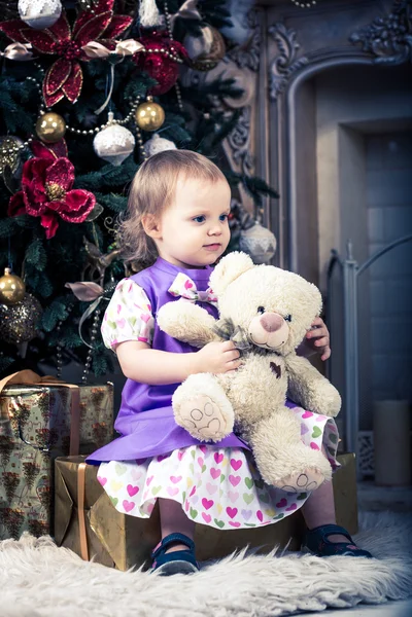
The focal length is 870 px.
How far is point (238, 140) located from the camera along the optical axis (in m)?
2.99

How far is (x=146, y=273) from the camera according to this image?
1717 mm

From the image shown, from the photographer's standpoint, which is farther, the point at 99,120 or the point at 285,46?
the point at 285,46

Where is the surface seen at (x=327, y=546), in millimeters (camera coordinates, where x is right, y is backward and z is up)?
(217, -1567, -428)

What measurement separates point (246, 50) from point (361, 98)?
45 cm

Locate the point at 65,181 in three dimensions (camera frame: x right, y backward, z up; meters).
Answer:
(-0.33, -2.07, 0.30)

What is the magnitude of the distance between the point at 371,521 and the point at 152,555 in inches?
27.7

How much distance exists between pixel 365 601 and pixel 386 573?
0.07m

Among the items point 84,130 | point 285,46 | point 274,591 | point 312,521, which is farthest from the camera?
point 285,46

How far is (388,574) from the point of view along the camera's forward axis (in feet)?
4.76

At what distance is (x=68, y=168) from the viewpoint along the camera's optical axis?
206 centimetres

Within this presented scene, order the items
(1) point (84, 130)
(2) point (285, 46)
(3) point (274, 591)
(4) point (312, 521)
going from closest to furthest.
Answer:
(3) point (274, 591)
(4) point (312, 521)
(1) point (84, 130)
(2) point (285, 46)

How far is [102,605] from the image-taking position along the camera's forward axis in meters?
1.27

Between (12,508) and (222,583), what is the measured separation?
22.2 inches

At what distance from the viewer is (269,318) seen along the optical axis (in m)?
1.47

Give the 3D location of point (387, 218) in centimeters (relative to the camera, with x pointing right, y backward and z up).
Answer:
(67, -321, 33)

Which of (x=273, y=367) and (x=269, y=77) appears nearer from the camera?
(x=273, y=367)

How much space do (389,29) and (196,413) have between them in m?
1.91

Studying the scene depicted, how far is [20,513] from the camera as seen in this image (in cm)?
174

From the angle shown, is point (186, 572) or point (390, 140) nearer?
point (186, 572)

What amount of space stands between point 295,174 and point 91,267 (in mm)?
1050

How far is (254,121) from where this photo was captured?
3.04m

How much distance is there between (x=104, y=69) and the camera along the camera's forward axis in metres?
2.20
